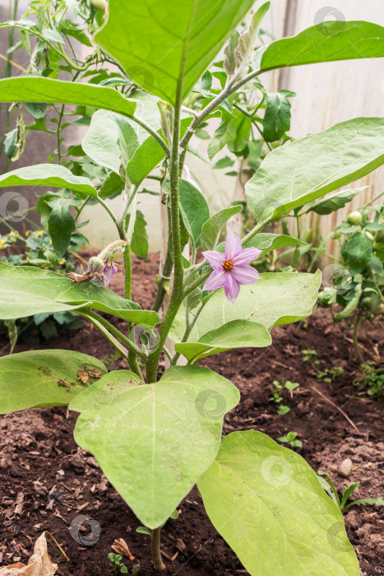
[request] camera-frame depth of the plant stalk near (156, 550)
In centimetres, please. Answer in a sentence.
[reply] From the viewpoint of this photo, the plant stalk near (156, 550) is 73 cm away.
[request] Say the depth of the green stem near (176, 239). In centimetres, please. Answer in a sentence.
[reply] In this image, the depth of the green stem near (176, 239) is roughly 61 cm.
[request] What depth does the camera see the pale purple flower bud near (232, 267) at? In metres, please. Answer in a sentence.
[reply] The camera is separated from the pale purple flower bud near (232, 267) by 0.64 m.
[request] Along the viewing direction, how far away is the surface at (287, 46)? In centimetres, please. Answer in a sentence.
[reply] The surface at (287, 46) has a depth from the camera of 59 cm.
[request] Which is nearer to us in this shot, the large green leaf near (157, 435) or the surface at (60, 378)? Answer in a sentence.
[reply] Of the large green leaf near (157, 435) and the surface at (60, 378), the camera is closer to the large green leaf near (157, 435).
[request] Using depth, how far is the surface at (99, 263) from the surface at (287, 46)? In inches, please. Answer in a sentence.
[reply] The surface at (99, 263) and the surface at (287, 46) are 10 in apart.
